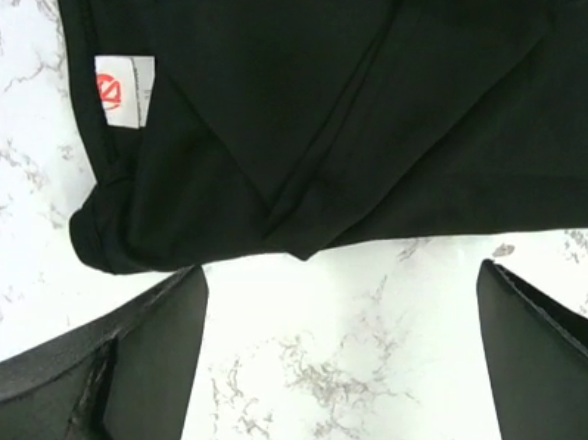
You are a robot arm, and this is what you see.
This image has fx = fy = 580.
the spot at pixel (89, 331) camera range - 102 millimeters.
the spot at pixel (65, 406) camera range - 77 millimeters.
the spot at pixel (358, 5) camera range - 232 millimeters.
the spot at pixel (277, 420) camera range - 303 millimeters.
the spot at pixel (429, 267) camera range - 273 millimeters.
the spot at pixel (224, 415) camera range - 304 millimeters.
